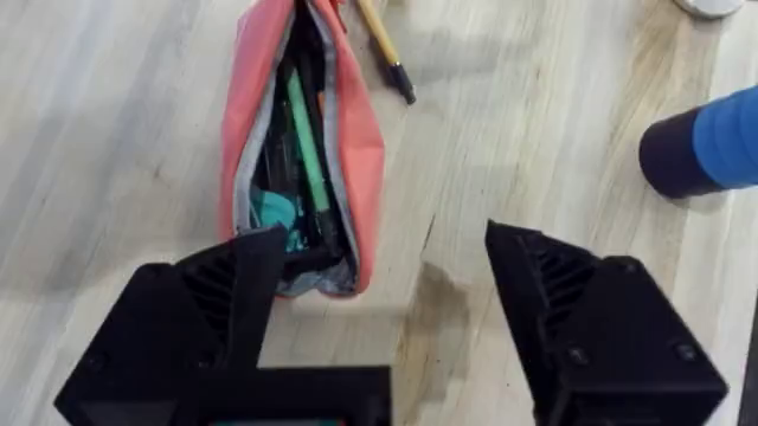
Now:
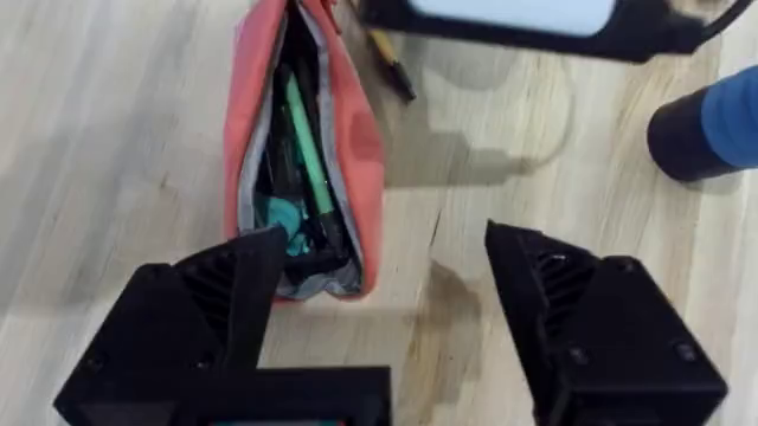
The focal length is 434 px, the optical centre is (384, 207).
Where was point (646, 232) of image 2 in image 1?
[633, 246]
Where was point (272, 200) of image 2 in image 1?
[268, 195]
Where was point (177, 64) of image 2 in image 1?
[177, 52]
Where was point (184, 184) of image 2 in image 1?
[178, 173]
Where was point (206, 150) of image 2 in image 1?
[203, 141]
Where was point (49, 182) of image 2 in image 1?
[38, 164]
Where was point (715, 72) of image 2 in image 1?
[707, 91]
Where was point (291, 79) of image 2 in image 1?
[294, 76]
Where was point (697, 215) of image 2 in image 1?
[682, 231]
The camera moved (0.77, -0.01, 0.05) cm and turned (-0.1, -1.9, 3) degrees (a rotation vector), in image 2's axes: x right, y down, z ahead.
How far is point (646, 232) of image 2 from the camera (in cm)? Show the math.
Same point in image 1: (633, 246)
Lens distortion: small
Without the rotation = (633, 246) rotated by (0.1, 1.9, -3) degrees = (654, 232)
Parallax in x = 654 - 646 = 8 px, too small to triangulate
Depth by eye ≈ 37.5 cm
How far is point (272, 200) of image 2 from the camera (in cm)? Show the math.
Same point in image 1: (268, 195)
Lens distortion: small
Without the rotation = (268, 195) rotated by (0.1, 1.9, -3) degrees = (283, 200)
Parallax in x = 283 - 272 = 11 px
Pixels from centre = 283 - 384 = -101 px
Depth = (focal length × move right - pixels from centre × move ahead) / parallax = (434 × 0.77 - (-101) × 0.05) / 11 = (334.18 - (-5.05)) / 11 = 339.23 / 11 = 30.8 cm
